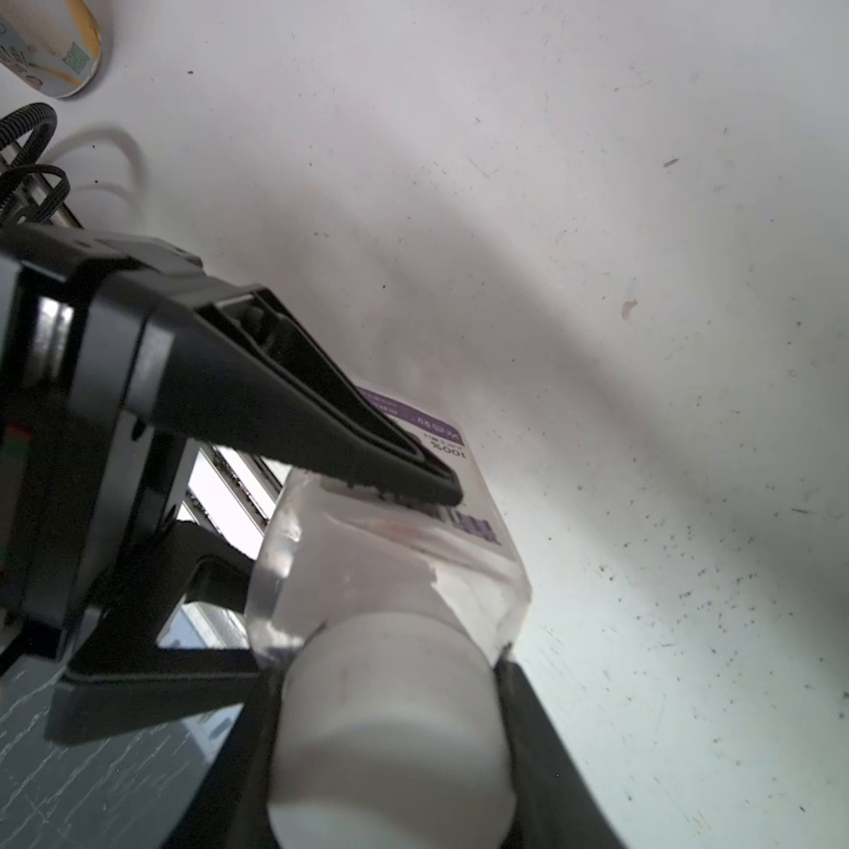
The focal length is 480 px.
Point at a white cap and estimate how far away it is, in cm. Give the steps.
Location: (391, 762)
Edge pixels: (278, 730), (503, 730)
Span in the image = 503 − 278 = 225 px
True span ≈ 3.5 cm
Distance from the camera = focal length × true span ÷ span in the image = 480 × 3.5 ÷ 225 = 7.5 cm
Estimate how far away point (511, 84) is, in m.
0.286
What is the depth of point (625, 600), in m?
0.259
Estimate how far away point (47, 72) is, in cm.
31.6
